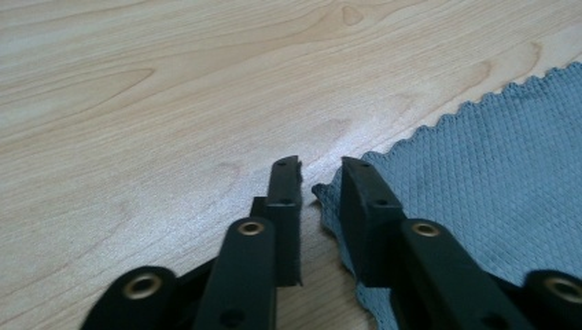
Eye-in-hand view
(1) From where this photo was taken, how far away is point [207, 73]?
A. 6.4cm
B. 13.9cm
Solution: B
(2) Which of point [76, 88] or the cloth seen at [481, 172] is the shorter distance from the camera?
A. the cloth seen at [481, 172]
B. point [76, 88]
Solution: A
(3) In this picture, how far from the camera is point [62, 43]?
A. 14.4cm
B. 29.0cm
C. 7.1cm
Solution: A
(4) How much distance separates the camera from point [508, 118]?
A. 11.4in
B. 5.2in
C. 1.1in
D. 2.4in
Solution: B
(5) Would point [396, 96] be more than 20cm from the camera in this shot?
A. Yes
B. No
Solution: B
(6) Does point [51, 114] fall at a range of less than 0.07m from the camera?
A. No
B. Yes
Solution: A
